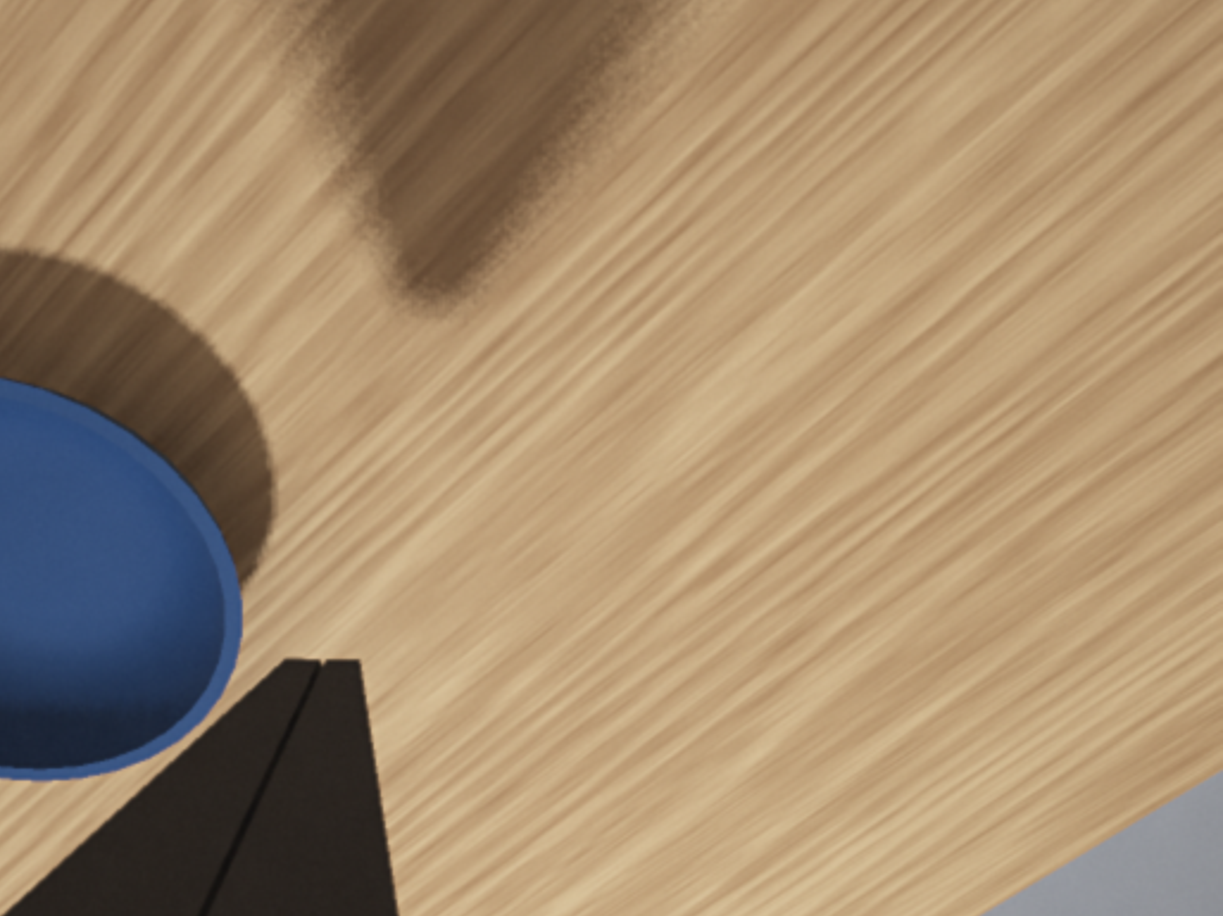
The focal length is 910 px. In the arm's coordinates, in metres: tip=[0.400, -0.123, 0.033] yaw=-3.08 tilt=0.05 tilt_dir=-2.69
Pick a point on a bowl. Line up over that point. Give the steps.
Bowl: pixel (46, 584)
Spot straight below the gripper: (387, 484)
Gap right in the image ≈ -0.066 m
Gap up in the image ≈ -0.019 m
Image right, in the arm's axes = (cos(yaw), sin(yaw)) = (cos(-3.08), sin(-3.08)) = (-0.998, -0.062)
Image up, in the arm's axes = (-sin(yaw), cos(yaw)) = (0.062, -0.998)
Move = gap right × image right + gap up × image up = -0.066 × (-0.998, -0.062) + (-0.019) × (0.062, -0.998) = (0.065, 0.023) m
Goal = tip + move = (0.400, -0.123) + (0.065, 0.023) = (0.465, -0.100) m
Distance to move = √(0.065² + 0.023²) = 0.069 m
Lined up to begin with (within 0.02 m)? 0.069 ≥ 0.02, so no
